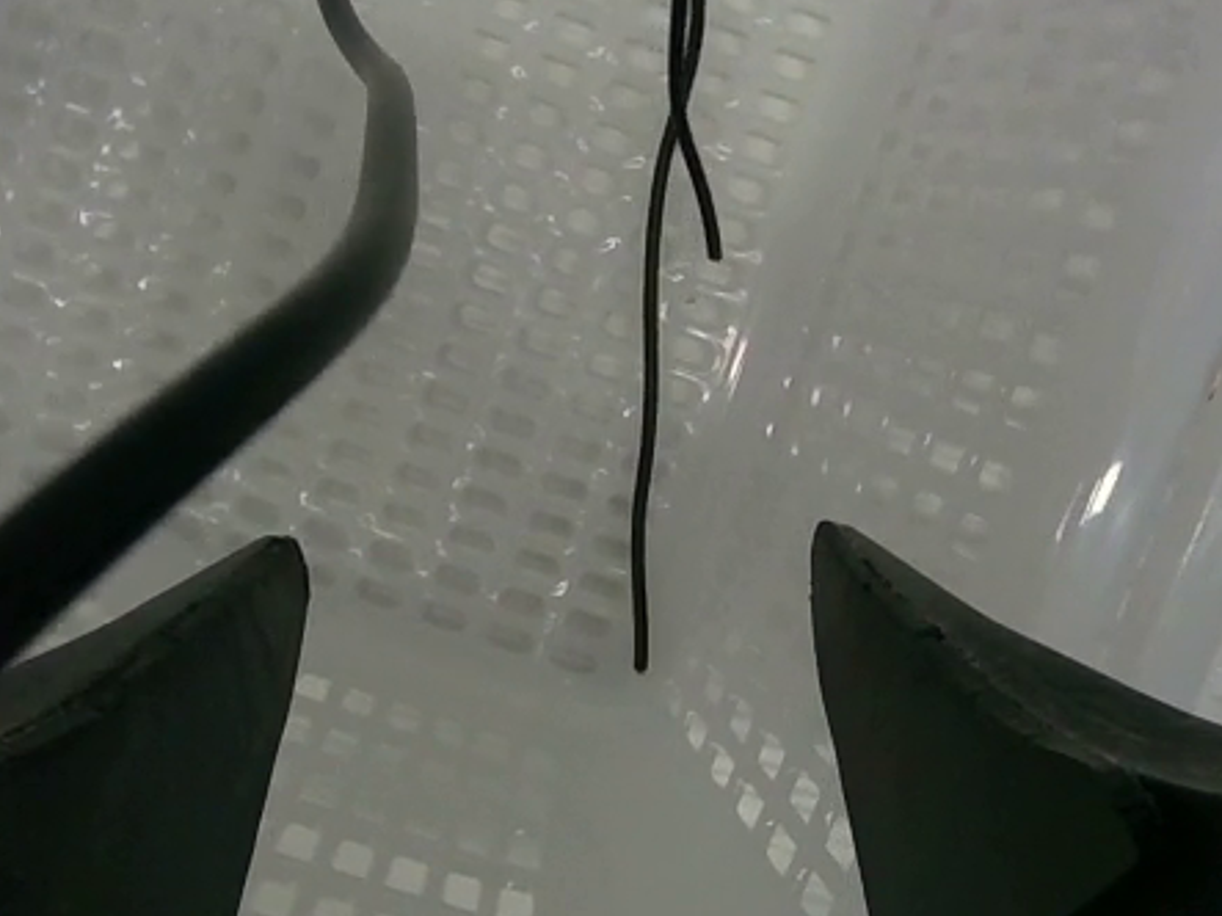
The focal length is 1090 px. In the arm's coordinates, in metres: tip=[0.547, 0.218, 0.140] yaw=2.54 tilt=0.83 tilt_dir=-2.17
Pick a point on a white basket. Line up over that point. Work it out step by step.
White basket: at (1093, 28)
Going straight down, the gripper lands at: (570, 477)
Offset right in the picture ≈ 0.090 m
Offset up in the picture ≈ 0.081 m
Picture right, in the arm's axes = (cos(yaw), sin(yaw)) = (cos(2.54), sin(2.54)) = (-0.824, 0.566)
Picture up, in the arm's axes = (-sin(yaw), cos(yaw)) = (-0.566, -0.824)
Move = offset right · picture right + offset up · picture up = 0.090 · (-0.824, 0.566) + 0.081 · (-0.566, -0.824) = (-0.120, -0.016) m
Target = tip + move = (0.547, 0.218) + (-0.120, -0.016) = (0.427, 0.202) m
Distance to move = √((-0.120)² + (-0.016)²) = 0.121 m
Lined up already (within 0.02 m)? 0.121 ≥ 0.02, so no
